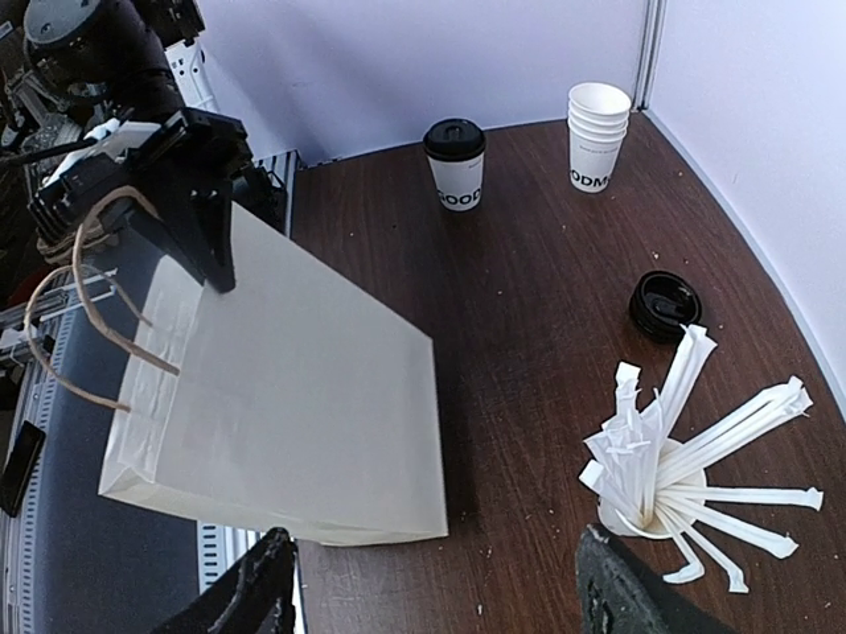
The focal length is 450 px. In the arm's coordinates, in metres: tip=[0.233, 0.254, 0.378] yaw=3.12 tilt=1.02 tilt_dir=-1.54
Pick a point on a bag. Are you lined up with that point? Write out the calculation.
Bag: pixel (295, 422)
Spot straight below the gripper: (471, 577)
Gap right in the image ≈ -0.106 m
Gap up in the image ≈ 0.095 m
Image right, in the arm's axes = (cos(yaw), sin(yaw)) = (cos(3.12), sin(3.12)) = (-1.000, 0.022)
Image up, in the arm's axes = (-sin(yaw), cos(yaw)) = (-0.022, -1.000)
Move = gap right × image right + gap up × image up = -0.106 × (-1.000, 0.022) + 0.095 × (-0.022, -1.000) = (0.104, -0.097) m
Target = tip + move = (0.233, 0.254) + (0.104, -0.097) = (0.337, 0.157) m
Distance to move = √(0.104² + (-0.097)²) = 0.142 m
Lined up (within 0.02 m)? 0.142 ≥ 0.02, so no
